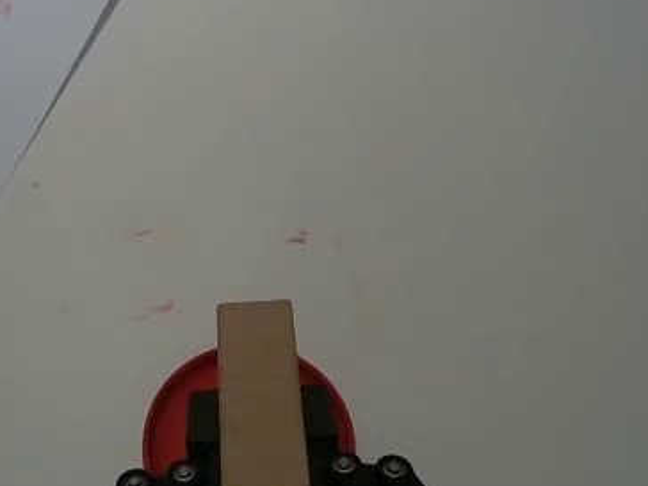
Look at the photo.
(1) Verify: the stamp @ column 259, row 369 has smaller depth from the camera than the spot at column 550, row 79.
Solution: yes
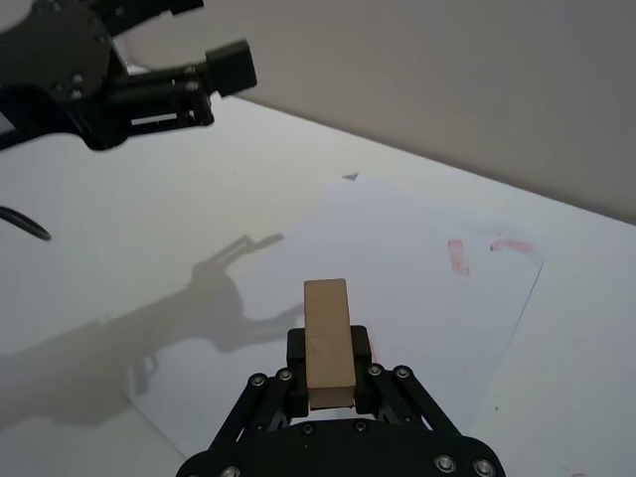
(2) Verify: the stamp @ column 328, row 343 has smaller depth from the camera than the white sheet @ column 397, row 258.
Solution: yes
